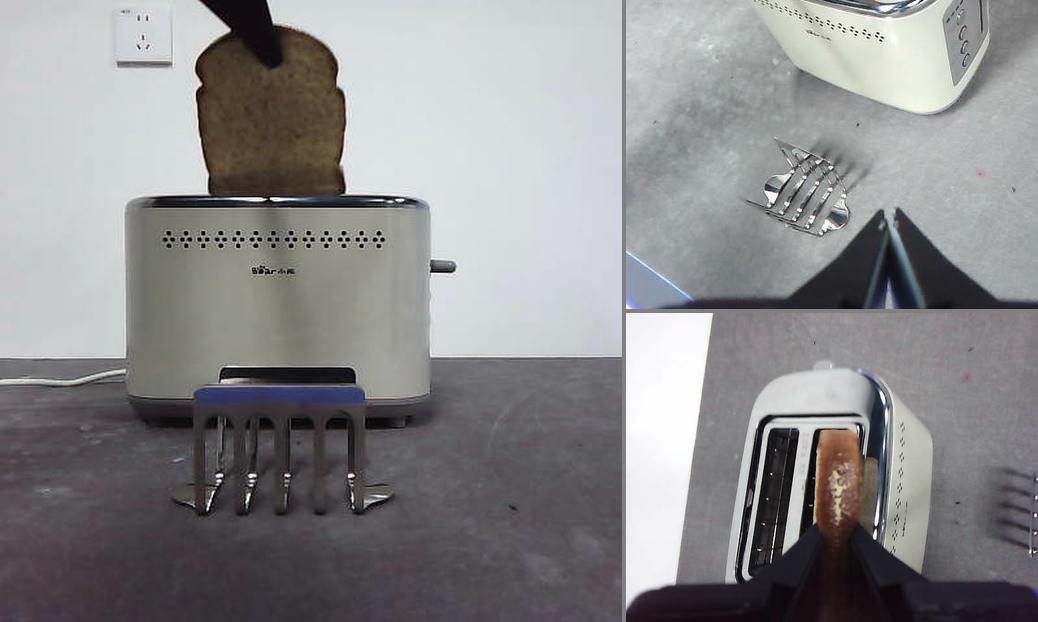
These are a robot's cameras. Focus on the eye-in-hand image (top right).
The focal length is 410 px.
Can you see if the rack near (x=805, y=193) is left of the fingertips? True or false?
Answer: true
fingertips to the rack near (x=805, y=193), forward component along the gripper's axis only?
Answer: about 31.1 cm
